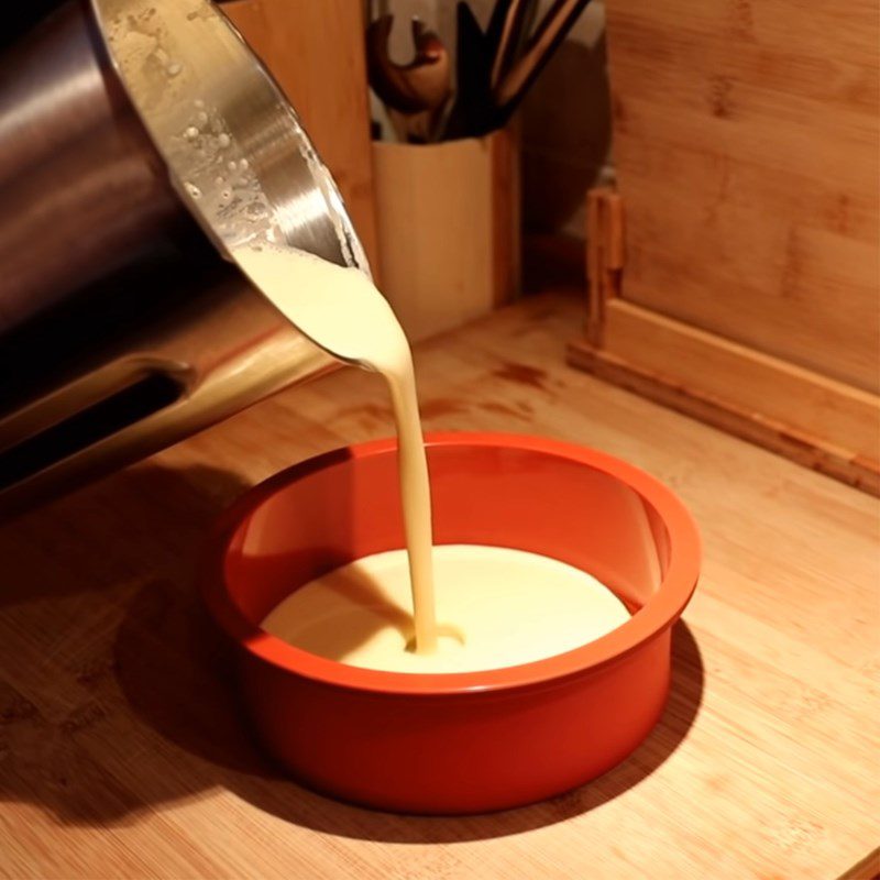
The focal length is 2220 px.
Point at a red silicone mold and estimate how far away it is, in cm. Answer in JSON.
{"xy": [484, 706], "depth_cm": 84.8}
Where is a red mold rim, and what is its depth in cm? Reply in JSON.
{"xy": [490, 678], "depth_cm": 84.2}
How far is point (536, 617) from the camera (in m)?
0.985
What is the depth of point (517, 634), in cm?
97.2
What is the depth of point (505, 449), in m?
1.014
